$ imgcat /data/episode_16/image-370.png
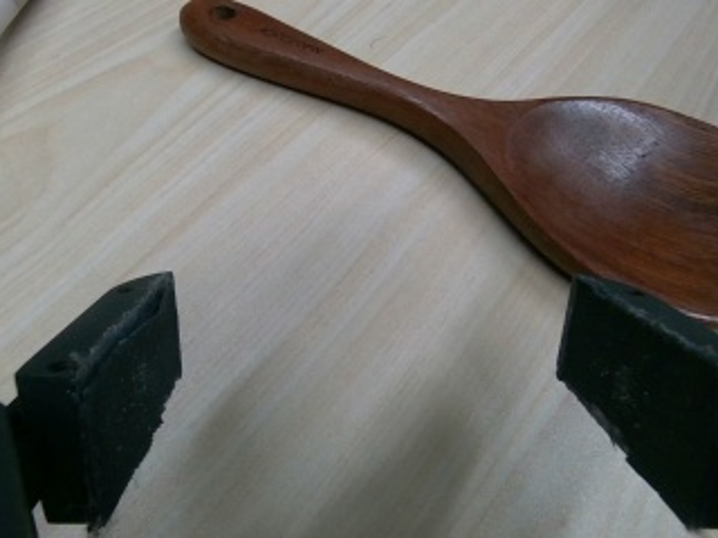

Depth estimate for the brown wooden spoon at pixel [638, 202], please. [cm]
Approximately 15.2 cm.
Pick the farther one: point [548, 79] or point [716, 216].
Point [548, 79].
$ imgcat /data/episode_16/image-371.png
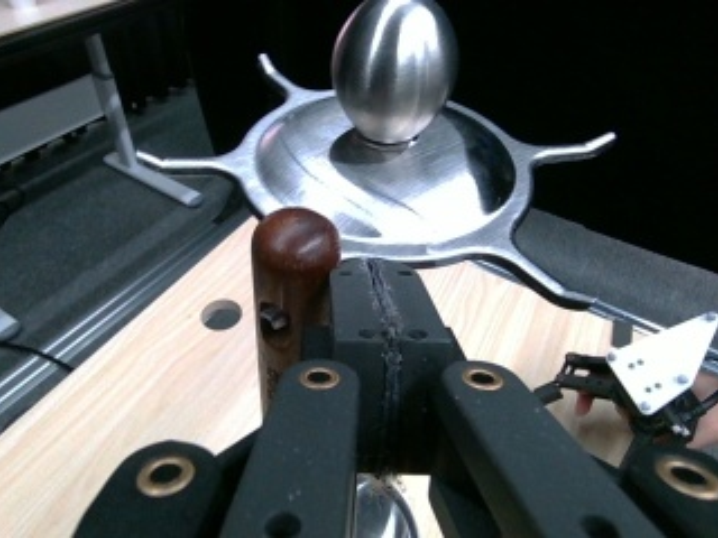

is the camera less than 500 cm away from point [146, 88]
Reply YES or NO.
YES.
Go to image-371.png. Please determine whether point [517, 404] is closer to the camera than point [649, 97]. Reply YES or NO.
YES.
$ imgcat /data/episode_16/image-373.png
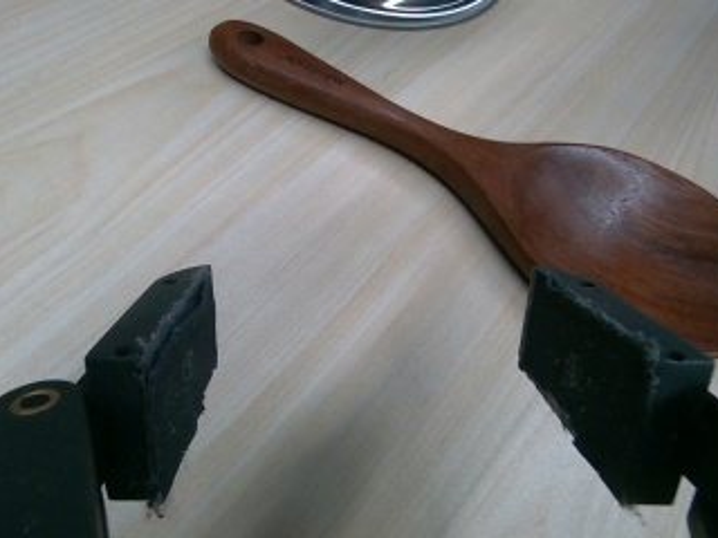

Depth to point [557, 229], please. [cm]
Approximately 16.7 cm.
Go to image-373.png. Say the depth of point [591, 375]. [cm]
Approximately 8.2 cm.
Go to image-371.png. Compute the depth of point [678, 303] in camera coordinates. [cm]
Approximately 156.3 cm.
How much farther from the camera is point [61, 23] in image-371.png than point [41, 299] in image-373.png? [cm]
85.0 cm.
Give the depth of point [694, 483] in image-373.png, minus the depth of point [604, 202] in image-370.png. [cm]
-8.0 cm.
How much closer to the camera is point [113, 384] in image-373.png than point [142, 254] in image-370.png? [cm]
7.1 cm.
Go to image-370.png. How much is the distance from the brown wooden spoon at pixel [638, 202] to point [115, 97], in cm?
Approximately 17.4 cm.
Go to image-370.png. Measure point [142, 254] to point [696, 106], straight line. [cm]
Approximately 20.5 cm.
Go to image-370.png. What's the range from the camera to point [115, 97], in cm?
Approximately 16.3 cm.
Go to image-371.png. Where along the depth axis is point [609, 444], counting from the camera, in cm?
Approximately 51.4 cm.
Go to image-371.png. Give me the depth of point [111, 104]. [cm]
Approximately 167.8 cm.
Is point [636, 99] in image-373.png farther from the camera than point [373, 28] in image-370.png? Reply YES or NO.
YES.
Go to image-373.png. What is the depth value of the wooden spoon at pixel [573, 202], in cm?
Approximately 17.4 cm.
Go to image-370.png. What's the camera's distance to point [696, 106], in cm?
Approximately 19.1 cm.
